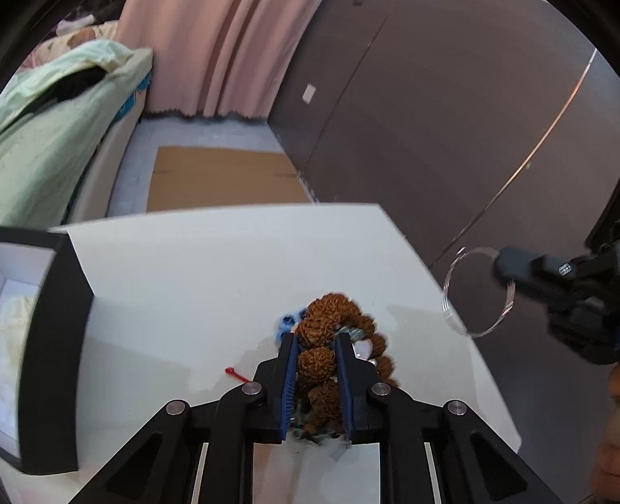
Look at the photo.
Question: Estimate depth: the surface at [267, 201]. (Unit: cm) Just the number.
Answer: 96.4

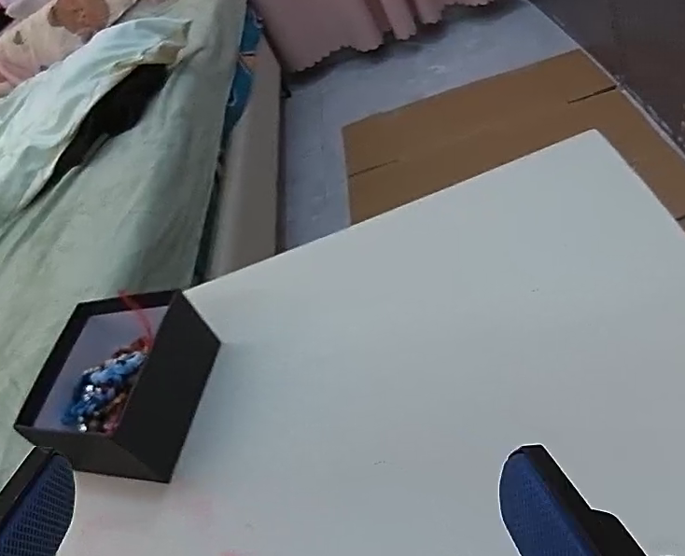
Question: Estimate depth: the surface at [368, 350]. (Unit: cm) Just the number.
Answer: 34.6

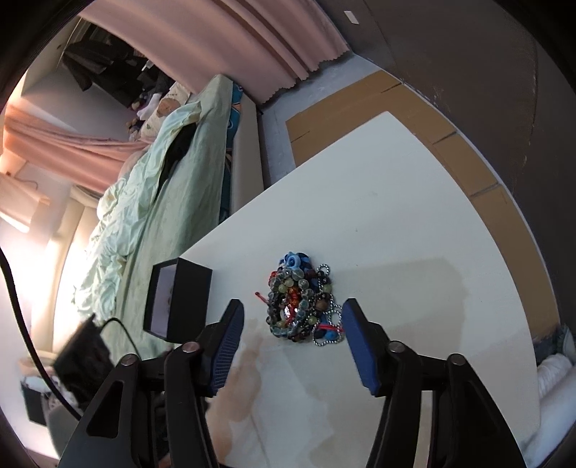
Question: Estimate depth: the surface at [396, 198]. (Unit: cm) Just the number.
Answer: 17.8

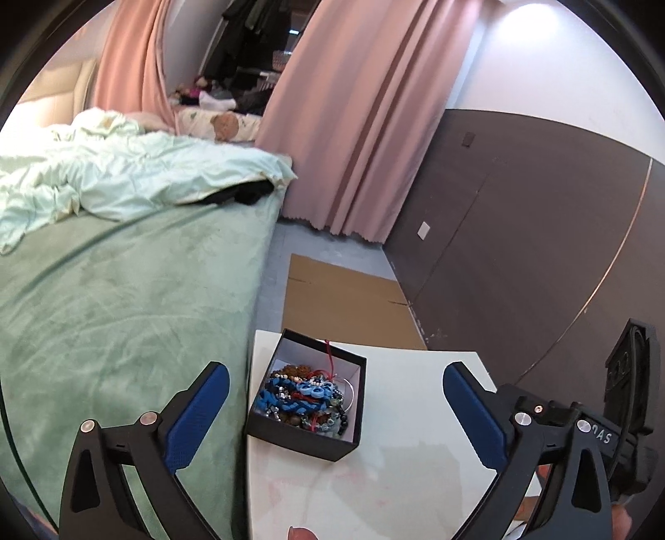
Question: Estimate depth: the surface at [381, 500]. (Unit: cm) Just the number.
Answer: 20.0

